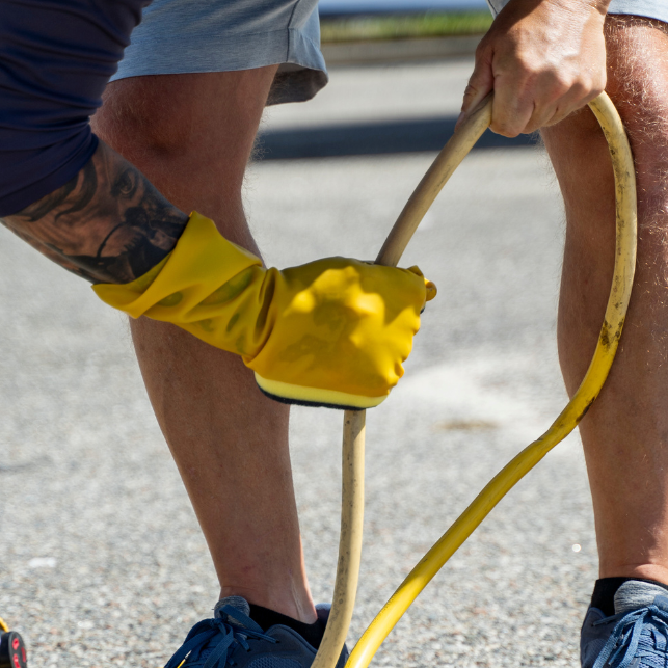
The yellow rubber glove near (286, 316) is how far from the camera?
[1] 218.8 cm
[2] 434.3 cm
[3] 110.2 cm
[3] 110.2 cm
